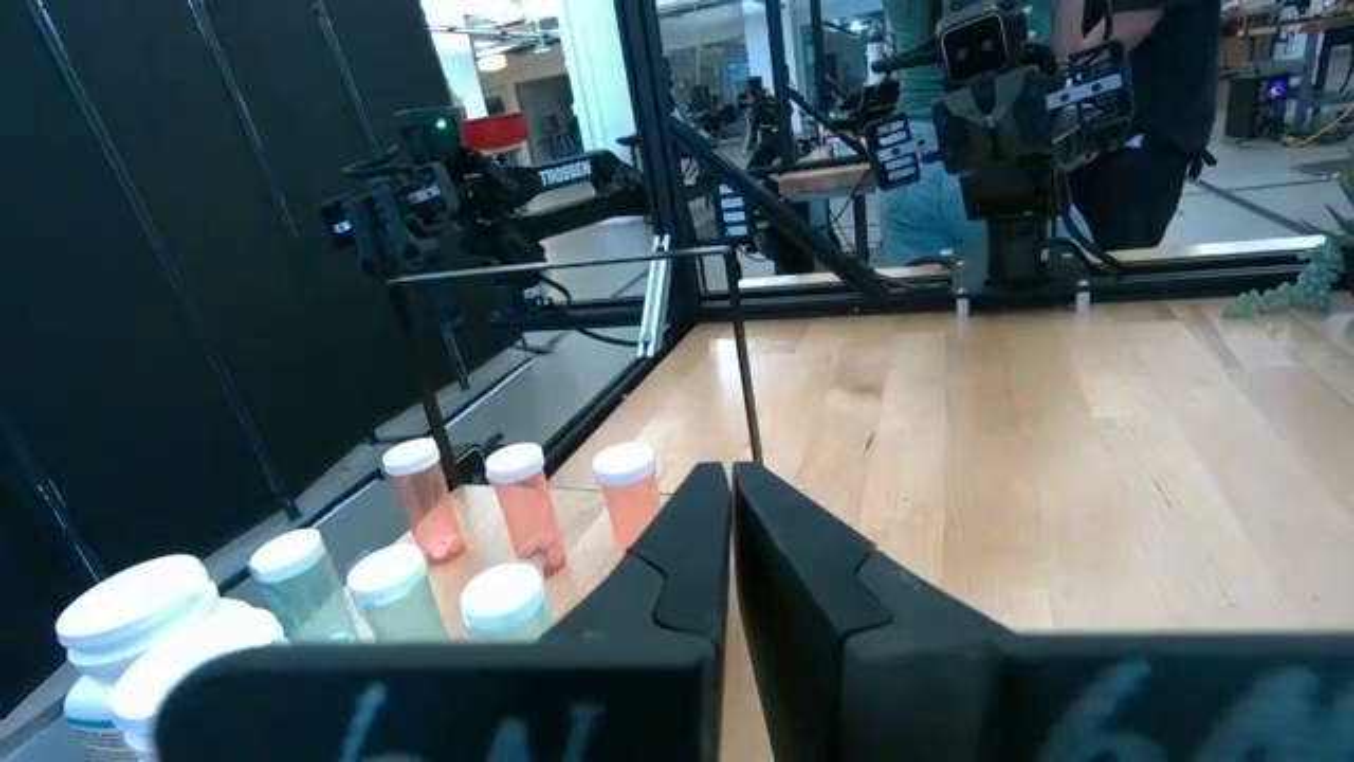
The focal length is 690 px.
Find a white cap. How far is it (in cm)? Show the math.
Location: (515, 464)
Opposite edges: (487, 472), (541, 454)
Span in the image = √((541 − 487)² + (472 − 454)²) = 57 px
Physical span ≈ 2.6 cm
Distance from the camera = focal length × physical span / span in the image = 690 × 2.6 / 57 = 31.5 cm
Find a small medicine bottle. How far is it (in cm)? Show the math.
Location: (411, 462)
Opposite edges: (405, 442), (444, 559)
Span in the image = √((444 − 405)² + (559 − 442)²) = 123 px
Physical span ≈ 6.4 cm
Distance from the camera = focal length × physical span / span in the image = 690 × 6.4 / 123 = 35.9 cm
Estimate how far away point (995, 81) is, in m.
0.511
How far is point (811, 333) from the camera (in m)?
0.706
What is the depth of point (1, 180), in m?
1.633
